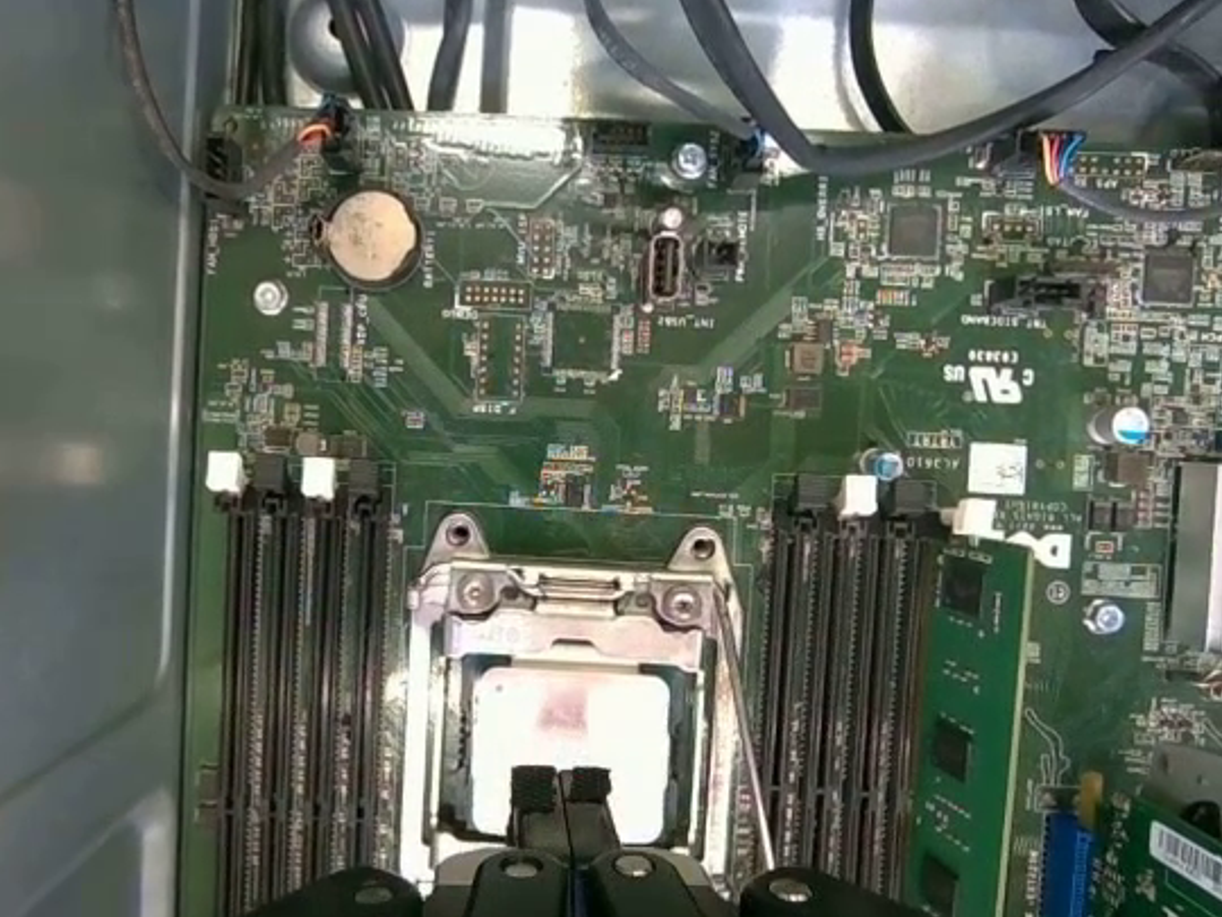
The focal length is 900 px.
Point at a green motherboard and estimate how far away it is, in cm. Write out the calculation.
Location: (598, 340)
Edge pixels: (195, 520), (1170, 555)
Span in pixels = sqrt((1170 - 195)**2 + (555 - 520)**2) = 976 px
True span ~ 22.4 cm
Distance = focal length * true span / span in pixels = 900 * 22.4 / 976 = 20.7 cm
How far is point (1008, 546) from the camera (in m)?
0.175
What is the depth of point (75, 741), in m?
0.166
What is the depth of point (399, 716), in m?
0.207
